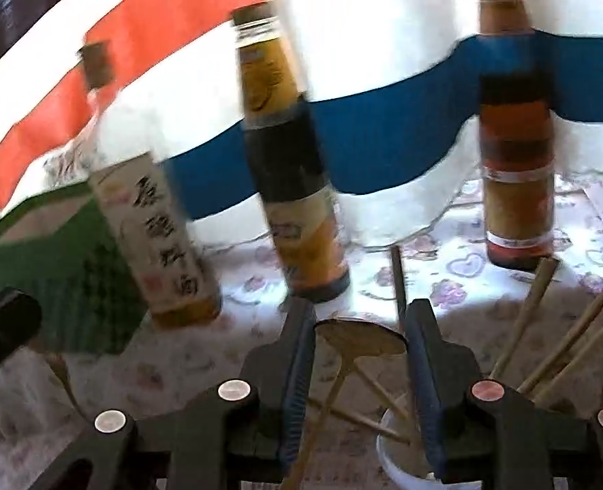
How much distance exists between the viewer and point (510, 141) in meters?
0.279

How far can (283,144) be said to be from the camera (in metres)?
0.298

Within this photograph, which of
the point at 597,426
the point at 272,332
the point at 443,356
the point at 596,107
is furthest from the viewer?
the point at 272,332

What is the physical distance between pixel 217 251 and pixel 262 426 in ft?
1.234

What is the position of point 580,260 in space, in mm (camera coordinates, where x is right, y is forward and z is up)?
(237, 302, -19)

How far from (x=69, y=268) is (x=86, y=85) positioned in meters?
0.147

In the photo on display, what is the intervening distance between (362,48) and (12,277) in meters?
0.369

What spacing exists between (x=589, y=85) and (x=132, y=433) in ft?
1.018

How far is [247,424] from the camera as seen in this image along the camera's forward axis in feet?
0.257

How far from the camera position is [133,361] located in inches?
15.34

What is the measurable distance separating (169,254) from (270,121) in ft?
0.463

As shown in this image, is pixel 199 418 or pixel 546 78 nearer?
pixel 199 418

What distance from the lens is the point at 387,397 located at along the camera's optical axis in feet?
0.942

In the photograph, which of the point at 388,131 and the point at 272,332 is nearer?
the point at 388,131

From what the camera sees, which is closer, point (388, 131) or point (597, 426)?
point (597, 426)

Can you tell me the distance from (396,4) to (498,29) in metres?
0.095

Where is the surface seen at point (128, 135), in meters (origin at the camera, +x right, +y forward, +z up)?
(-0.137, 0.298, 0.080)

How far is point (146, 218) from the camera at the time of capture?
0.324 metres

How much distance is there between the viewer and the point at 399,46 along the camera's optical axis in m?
0.220

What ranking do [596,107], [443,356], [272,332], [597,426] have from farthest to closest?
[272,332] → [596,107] → [443,356] → [597,426]

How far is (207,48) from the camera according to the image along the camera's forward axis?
291mm

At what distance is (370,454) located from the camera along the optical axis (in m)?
0.370

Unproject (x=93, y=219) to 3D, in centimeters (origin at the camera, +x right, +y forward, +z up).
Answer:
(-19.1, 34.7, 1.9)
